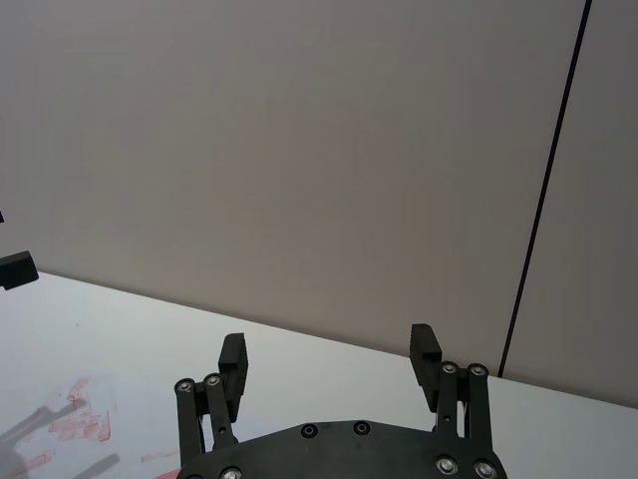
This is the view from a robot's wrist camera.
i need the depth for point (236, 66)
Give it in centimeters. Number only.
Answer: 39.6
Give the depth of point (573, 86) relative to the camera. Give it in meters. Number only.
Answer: 0.303
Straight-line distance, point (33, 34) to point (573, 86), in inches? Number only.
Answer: 23.0
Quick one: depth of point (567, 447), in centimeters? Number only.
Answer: 34.0
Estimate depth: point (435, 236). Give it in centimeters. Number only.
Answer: 38.9
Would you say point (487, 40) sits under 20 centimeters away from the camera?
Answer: no
